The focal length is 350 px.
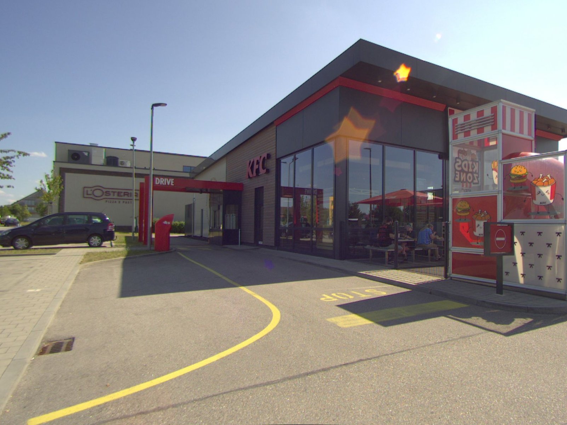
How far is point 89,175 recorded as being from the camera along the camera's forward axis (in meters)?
38.5

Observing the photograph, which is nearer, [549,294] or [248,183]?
[549,294]

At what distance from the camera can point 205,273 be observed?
8880mm

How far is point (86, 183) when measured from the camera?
38345mm

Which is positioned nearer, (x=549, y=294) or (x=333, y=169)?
(x=549, y=294)

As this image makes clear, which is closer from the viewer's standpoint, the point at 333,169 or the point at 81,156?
the point at 333,169

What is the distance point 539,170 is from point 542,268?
1.86 metres

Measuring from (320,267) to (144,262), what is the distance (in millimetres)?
5374

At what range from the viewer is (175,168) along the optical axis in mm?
42255

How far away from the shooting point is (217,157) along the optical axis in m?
24.9

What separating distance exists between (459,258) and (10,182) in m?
16.2

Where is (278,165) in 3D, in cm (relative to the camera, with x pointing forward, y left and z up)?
(1637, 24, 212)

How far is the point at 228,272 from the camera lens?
9.06 meters

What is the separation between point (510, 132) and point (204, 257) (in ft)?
31.4

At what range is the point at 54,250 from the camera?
13.9 m

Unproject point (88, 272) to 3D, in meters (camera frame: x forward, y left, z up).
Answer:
(9.08, 4.90, -1.46)

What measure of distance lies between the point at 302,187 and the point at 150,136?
10.1 metres

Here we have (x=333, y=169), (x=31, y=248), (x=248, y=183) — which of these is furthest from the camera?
(x=248, y=183)

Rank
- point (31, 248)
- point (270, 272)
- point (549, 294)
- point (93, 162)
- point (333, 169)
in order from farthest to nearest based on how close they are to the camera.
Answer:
point (93, 162), point (31, 248), point (333, 169), point (270, 272), point (549, 294)

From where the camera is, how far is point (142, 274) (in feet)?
28.7

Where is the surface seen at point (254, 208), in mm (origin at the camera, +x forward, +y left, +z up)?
(18619, 1532, 194)

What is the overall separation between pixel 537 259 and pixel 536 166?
1.76 m

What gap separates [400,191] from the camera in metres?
17.4
